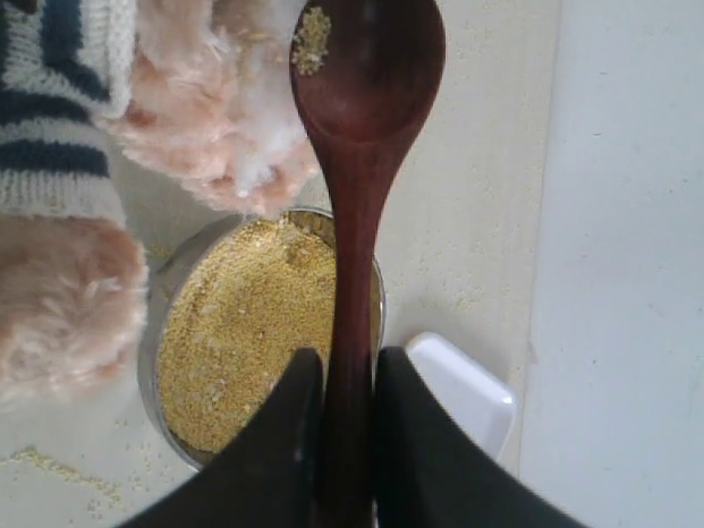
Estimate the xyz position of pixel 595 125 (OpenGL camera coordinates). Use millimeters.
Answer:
(216, 123, -495)

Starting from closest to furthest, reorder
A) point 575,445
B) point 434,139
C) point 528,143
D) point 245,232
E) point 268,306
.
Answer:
point 245,232 < point 268,306 < point 434,139 < point 528,143 < point 575,445

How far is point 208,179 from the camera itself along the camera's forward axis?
0.610 feet

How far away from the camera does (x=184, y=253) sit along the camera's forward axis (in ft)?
0.83

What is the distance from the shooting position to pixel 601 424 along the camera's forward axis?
1.739ft

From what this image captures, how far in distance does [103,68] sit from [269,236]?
15.2cm

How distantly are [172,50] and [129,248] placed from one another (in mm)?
50

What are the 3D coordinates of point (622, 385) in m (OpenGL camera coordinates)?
(0.242, -0.109, -0.510)

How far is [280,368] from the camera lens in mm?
309

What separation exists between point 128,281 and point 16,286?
2.2 cm

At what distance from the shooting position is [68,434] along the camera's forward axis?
0.28 meters

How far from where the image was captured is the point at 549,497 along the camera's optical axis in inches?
22.99

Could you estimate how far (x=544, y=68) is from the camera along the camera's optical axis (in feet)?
1.66

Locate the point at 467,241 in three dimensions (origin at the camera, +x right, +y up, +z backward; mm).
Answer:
(98, 19, -475)

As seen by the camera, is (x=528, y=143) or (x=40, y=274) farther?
(x=528, y=143)

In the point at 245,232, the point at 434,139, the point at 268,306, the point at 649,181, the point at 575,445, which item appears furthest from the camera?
the point at 575,445

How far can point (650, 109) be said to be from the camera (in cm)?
46.0

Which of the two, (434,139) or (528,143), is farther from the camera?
(528,143)

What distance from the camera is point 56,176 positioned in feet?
0.45

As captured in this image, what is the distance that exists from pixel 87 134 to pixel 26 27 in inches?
1.18

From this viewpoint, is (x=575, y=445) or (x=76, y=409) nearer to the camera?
(x=76, y=409)

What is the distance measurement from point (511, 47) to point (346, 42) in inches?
16.17

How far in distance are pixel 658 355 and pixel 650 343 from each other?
1.1 cm
